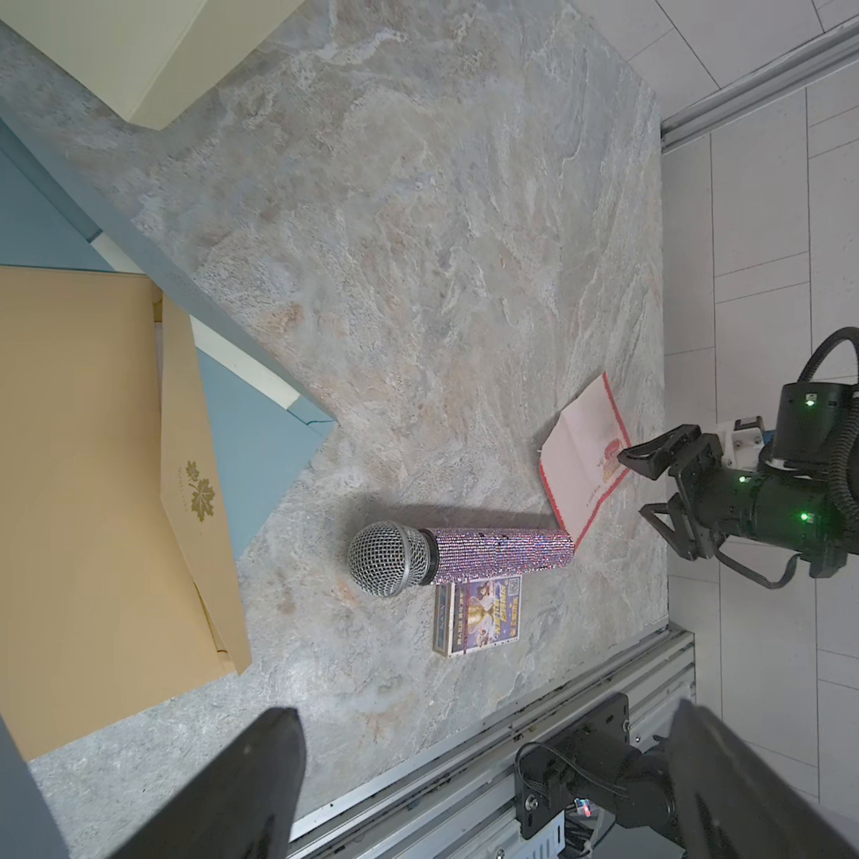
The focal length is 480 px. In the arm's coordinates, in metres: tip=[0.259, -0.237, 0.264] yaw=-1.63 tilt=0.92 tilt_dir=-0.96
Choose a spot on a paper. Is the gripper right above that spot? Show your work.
Paper: at (29, 344)
Spot straight below the gripper: (172, 567)
Gap right in the image ≈ -0.060 m
Gap up in the image ≈ 0.107 m
Image right, in the arm's axes = (cos(yaw), sin(yaw)) = (cos(-1.63), sin(-1.63)) = (-0.059, -0.998)
Image up, in the arm's axes = (-sin(yaw), cos(yaw)) = (0.998, -0.059)
Move = gap right × image right + gap up × image up = -0.060 × (-0.059, -0.998) + 0.107 × (0.998, -0.059) = (0.110, 0.054) m
Goal = tip + move = (0.259, -0.237) + (0.110, 0.054) = (0.369, -0.183) m
Length of the move = √(0.110² + 0.054²) = 0.123 m
Lined up (within 0.02 m)? 0.123 ≥ 0.02, so no
